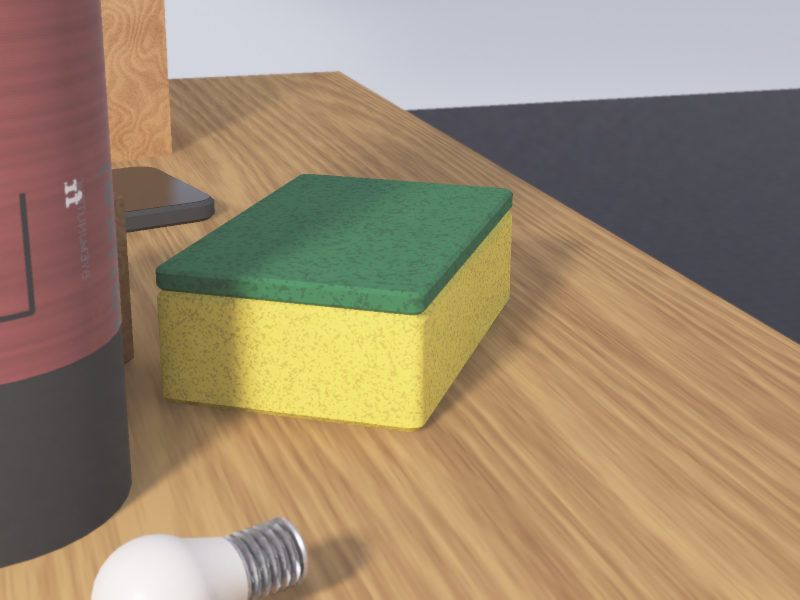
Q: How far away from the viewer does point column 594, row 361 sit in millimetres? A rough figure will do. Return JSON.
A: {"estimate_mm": 389}
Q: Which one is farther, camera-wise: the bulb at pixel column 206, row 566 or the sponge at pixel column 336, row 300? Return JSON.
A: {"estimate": "sponge"}
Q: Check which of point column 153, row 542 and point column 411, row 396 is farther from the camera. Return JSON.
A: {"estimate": "point column 411, row 396"}
